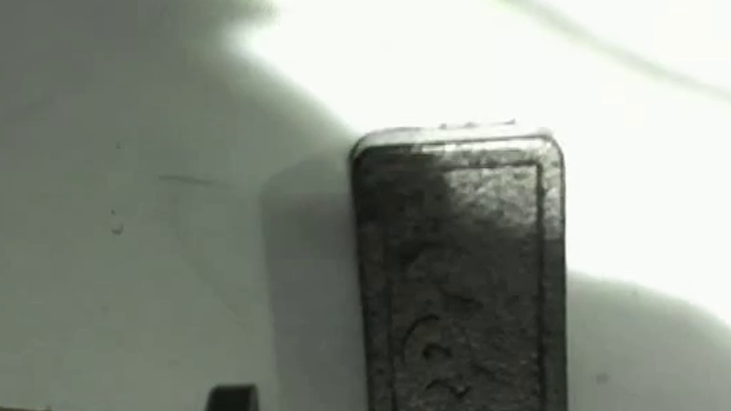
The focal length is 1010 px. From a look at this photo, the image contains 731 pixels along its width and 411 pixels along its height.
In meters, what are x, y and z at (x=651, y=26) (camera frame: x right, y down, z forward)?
(0.070, -0.043, 0.256)

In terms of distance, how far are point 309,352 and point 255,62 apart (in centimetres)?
7.8

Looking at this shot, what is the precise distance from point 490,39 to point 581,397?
9.7 cm

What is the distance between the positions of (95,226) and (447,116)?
0.326 feet

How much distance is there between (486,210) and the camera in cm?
23.6

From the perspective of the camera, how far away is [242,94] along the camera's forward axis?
0.876 ft

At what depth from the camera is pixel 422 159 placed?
23.7 centimetres

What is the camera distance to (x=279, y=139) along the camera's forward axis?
0.267 meters

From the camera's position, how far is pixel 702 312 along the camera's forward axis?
10.39 inches

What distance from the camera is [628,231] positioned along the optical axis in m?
0.263

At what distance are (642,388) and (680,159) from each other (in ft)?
0.200

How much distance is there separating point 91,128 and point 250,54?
0.047 meters

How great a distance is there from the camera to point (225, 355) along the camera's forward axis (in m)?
0.276

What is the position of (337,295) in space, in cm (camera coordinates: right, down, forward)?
(-0.8, 2.4, 27.1)

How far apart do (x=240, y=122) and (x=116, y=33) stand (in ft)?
0.128

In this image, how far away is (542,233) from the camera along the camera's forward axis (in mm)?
236

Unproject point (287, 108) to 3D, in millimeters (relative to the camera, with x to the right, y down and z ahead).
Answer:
(-20, -25, 266)

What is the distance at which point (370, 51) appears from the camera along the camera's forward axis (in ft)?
0.861
